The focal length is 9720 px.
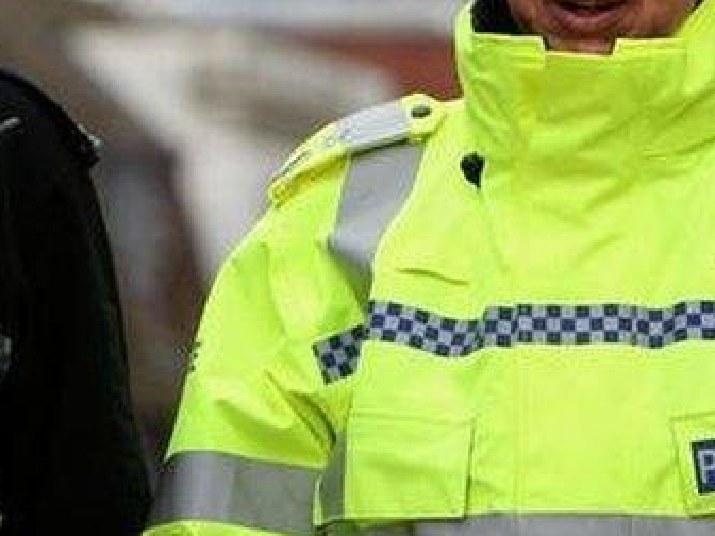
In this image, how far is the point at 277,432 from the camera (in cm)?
1095

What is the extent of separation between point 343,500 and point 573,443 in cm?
28

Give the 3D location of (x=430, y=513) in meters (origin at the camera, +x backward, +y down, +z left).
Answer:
(-10.79, 0.27, -0.08)

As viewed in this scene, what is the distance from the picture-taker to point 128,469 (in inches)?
479

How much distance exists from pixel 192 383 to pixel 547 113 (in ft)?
1.73

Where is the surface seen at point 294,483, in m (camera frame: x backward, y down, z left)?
(-10.97, 0.24, 0.07)

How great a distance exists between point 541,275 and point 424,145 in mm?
394

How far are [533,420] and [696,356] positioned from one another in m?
0.20

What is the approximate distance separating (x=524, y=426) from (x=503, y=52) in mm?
446

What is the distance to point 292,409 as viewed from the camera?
11.0 m

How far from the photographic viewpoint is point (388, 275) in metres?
11.0

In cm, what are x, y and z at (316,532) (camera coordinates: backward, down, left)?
(-1101, 30, 5)

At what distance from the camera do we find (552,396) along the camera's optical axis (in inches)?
427

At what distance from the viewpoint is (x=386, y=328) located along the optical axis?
11.0 meters

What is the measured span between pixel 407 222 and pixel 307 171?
26cm

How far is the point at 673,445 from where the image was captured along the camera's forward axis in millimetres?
10796

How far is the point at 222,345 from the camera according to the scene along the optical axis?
11.1 meters

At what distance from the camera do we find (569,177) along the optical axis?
10977 millimetres
